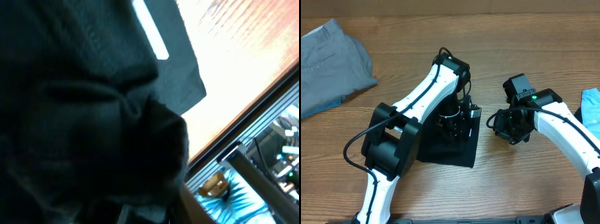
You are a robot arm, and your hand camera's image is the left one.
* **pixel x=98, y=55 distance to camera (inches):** 4.4
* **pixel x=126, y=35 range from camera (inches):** 4.5
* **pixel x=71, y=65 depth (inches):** 4.3
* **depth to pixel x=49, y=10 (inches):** 3.5
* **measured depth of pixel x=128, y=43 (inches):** 4.6
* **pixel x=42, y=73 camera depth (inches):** 4.1
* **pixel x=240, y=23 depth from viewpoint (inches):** 6.4
